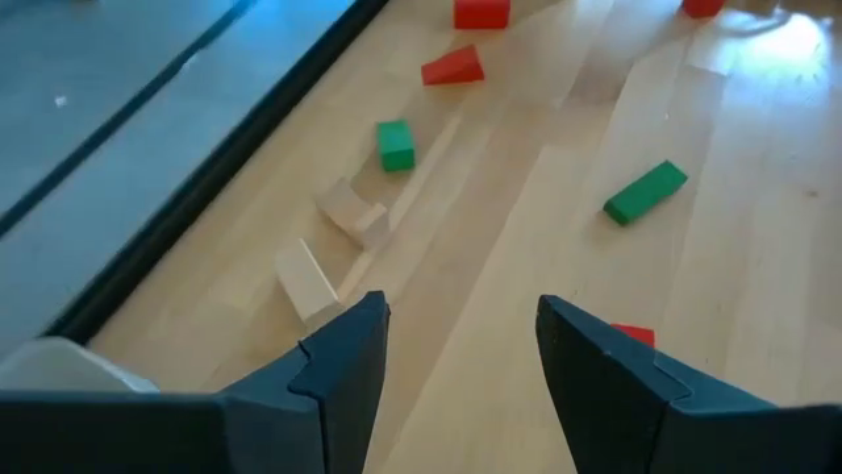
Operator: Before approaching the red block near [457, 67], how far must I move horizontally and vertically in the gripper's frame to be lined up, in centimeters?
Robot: 2.2 to the right, 7.5 up
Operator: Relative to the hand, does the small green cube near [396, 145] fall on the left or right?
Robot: left
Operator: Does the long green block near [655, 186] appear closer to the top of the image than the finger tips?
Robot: Yes
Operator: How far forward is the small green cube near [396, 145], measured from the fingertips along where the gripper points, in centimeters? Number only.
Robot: 29.4
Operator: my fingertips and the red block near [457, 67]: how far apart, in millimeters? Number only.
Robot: 392
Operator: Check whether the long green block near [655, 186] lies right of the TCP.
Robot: Yes
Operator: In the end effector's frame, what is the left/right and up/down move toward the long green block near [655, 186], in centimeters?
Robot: 19.0 to the right, 2.5 down
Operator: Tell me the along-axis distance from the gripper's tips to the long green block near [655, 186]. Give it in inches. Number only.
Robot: 10.6
